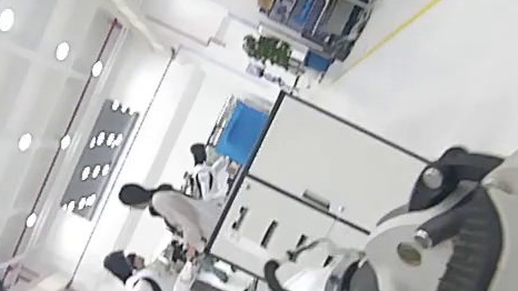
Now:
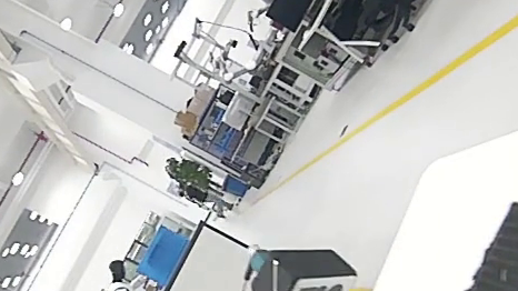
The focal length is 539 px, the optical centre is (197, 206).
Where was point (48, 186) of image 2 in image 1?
[127, 74]
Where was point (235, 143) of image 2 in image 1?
[316, 13]
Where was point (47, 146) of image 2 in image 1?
[122, 32]
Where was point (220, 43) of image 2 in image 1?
out of view
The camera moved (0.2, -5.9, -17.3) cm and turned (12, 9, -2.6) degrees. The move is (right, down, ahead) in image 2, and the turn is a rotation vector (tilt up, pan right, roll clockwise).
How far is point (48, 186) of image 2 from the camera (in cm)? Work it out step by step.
Same point in image 1: (127, 74)
Lens distortion: small
With the camera's turn undone = (127, 74) rotated by (-12, -9, 2.6) degrees = (45, 182)
Shift in y = 182 - 186 = -4 px, too small to triangulate
Depth ≈ 651.1 cm
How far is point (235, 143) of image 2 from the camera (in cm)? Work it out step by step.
Same point in image 1: (316, 13)
Lens distortion: small
With the camera's turn undone = (316, 13) rotated by (-12, -9, 2.6) degrees = (231, 139)
Shift in x = 231 - 235 = -4 px, too small to triangulate
Depth ≈ 570.1 cm
